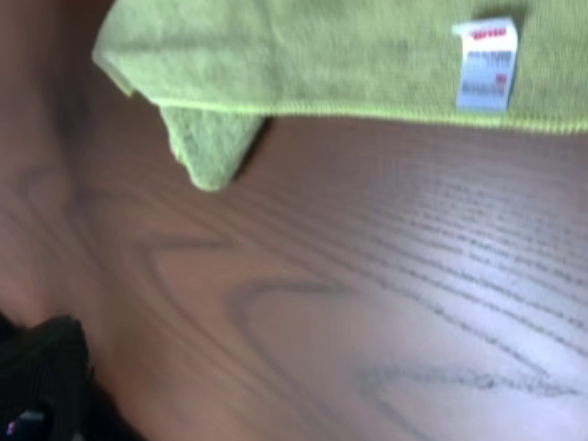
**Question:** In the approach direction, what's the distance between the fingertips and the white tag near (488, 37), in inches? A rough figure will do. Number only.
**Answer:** 5

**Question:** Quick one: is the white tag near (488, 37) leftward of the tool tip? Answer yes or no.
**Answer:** No

